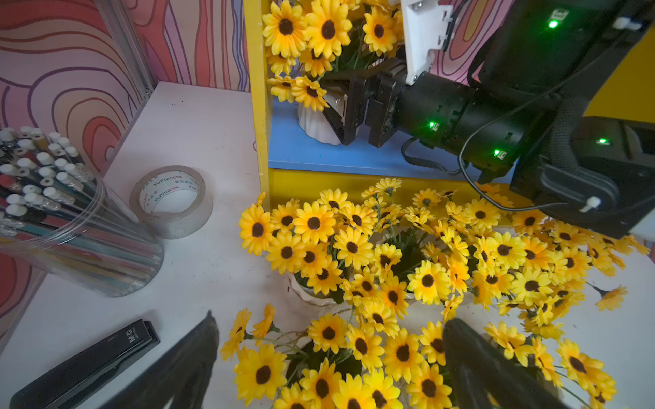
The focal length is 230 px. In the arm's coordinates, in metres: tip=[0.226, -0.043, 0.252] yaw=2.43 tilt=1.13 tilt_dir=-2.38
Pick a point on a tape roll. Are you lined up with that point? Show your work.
Tape roll: pixel (169, 179)
Going straight down, the gripper lands at: (296, 361)
Gap right in the picture ≈ -0.215 m
Gap up in the picture ≈ 0.231 m
Picture right, in the arm's axes = (cos(yaw), sin(yaw)) = (cos(2.43), sin(2.43)) = (-0.757, 0.653)
Picture up, in the arm's axes = (-sin(yaw), cos(yaw)) = (-0.653, -0.757)
Move = gap right × picture right + gap up × picture up = -0.215 × (-0.757, 0.653) + 0.231 × (-0.653, -0.757) = (0.012, -0.315) m
Goal = tip + move = (0.226, -0.043) + (0.012, -0.315) = (0.238, -0.358) m
Distance to move = √(0.012² + (-0.315)²) = 0.315 m
Lined up (within 0.02 m)? 0.315 ≥ 0.02, so no
